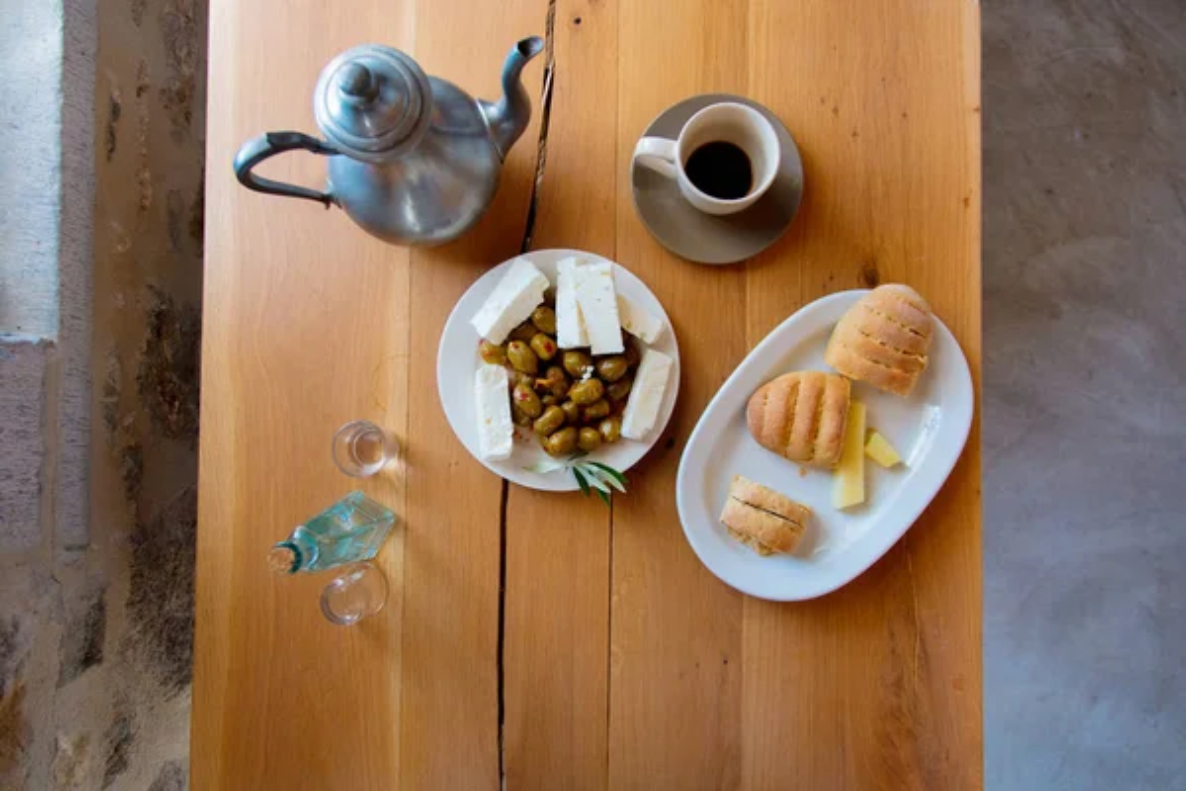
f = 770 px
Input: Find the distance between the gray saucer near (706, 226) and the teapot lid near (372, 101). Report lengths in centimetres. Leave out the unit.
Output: 28.1
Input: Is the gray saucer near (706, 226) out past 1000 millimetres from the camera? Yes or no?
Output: No.
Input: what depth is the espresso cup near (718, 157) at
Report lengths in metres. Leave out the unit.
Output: 0.618
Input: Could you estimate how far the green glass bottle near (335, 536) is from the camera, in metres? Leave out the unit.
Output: 0.619
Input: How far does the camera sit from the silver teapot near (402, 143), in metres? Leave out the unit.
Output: 0.495
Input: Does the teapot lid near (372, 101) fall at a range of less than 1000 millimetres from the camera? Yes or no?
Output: Yes.
